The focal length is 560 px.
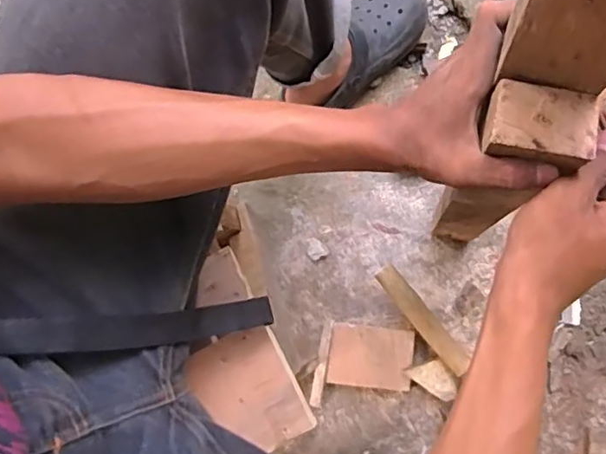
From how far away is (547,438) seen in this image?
741 mm

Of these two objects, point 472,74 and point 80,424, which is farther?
point 80,424

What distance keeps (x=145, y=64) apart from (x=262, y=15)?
9.2 centimetres

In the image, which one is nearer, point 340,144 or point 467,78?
point 467,78

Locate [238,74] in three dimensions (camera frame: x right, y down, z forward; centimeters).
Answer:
(-4.8, -11.8, 42.9)

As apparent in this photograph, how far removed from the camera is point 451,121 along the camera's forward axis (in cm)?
33.5

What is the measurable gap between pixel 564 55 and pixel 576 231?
99 millimetres

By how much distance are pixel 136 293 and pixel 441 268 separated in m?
0.45

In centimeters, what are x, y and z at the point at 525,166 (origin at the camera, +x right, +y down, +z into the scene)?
(13.1, -3.5, 31.0)

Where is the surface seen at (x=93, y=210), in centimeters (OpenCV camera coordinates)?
(-15.0, -1.6, 44.4)

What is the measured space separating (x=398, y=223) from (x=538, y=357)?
50.9cm

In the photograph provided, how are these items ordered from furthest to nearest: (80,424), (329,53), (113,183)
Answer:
(329,53) → (80,424) → (113,183)

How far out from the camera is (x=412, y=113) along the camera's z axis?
1.177ft

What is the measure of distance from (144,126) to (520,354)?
251 mm

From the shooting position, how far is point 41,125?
1.084 feet

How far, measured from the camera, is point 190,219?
468mm

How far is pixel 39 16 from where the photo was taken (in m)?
0.36

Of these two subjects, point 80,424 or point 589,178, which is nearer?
point 589,178

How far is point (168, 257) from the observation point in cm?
46.9

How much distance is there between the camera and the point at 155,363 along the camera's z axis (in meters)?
0.46

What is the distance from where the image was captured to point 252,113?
0.36m

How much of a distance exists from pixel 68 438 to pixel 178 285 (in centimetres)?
12.1

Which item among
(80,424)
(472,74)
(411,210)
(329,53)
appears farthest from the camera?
(411,210)
